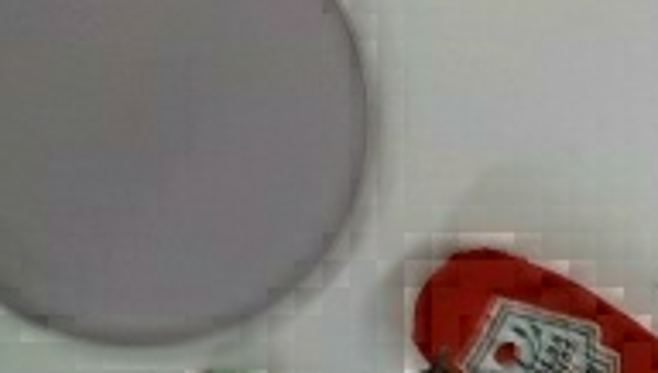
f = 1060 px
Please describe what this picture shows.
The picture shows a large grey circular object beside part of a red item with a pale printed label, both on a plain, light-coloured surface.
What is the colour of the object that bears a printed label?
The object bearing the printed label is red.
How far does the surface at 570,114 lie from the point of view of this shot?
around 59.4 centimeters
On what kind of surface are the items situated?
A plain, pale surface
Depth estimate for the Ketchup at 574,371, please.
around 54.7 centimeters
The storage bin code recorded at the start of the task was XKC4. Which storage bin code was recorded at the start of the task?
XKC4
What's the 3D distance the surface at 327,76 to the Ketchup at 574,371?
around 20.8 centimeters
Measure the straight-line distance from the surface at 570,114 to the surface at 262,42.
around 17.8 centimeters
